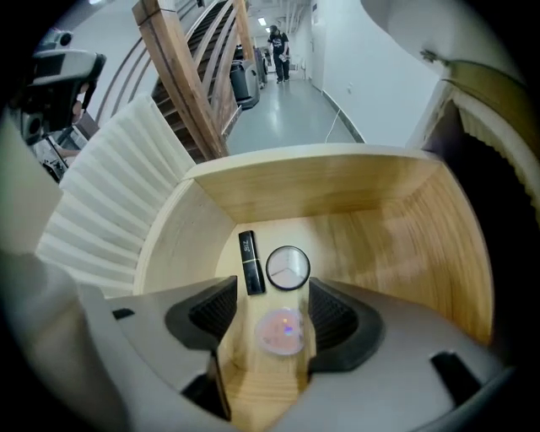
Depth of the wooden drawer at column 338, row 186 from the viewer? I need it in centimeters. 12 centimeters
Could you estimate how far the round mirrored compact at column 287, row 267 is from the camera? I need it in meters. 0.14 meters
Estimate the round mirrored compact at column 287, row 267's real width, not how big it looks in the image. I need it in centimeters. 5 centimeters
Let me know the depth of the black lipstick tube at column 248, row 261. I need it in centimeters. 15 centimeters
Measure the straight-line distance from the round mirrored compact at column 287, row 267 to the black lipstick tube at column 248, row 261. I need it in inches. 2 inches
